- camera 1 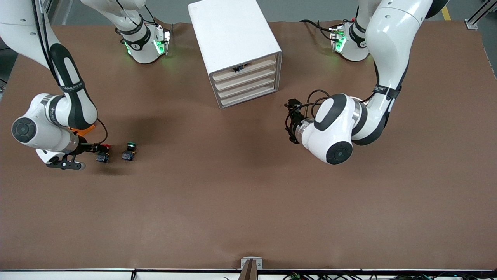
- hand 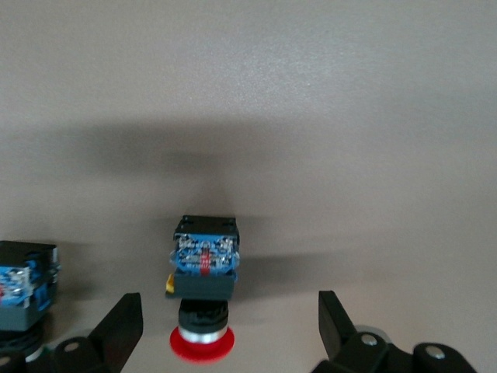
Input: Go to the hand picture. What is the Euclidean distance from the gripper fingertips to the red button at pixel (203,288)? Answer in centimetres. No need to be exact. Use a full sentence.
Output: The distance from the fingertips to the red button at pixel (203,288) is 2 cm.
